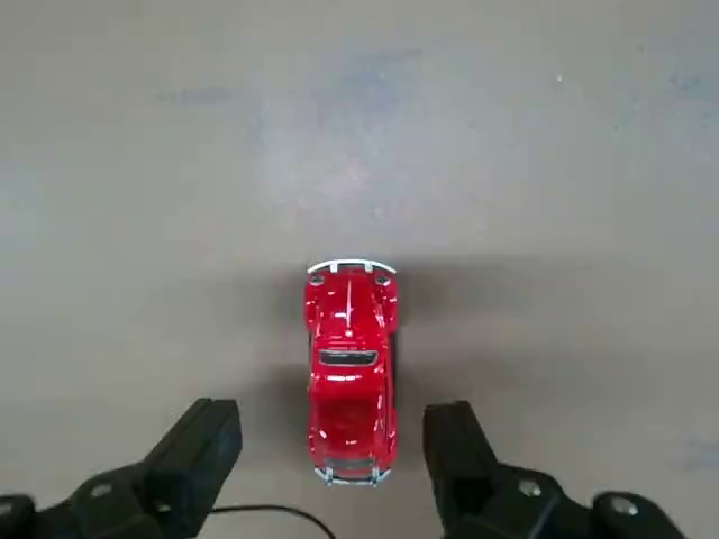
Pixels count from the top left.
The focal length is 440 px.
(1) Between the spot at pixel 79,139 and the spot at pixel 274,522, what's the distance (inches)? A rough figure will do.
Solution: About 9 inches.
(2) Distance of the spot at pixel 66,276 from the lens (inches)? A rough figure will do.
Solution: About 9 inches.
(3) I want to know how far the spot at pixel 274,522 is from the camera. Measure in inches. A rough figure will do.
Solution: About 10 inches.
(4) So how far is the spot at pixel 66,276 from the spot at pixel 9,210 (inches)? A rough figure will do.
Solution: About 2 inches.
